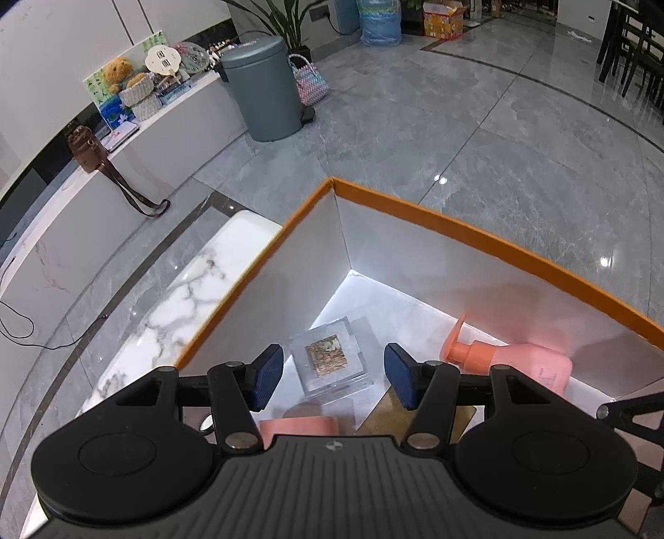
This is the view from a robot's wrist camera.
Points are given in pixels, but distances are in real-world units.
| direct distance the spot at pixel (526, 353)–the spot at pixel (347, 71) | 165 cm |
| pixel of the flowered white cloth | Not in the image |
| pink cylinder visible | True |
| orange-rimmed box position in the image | (474, 236) |
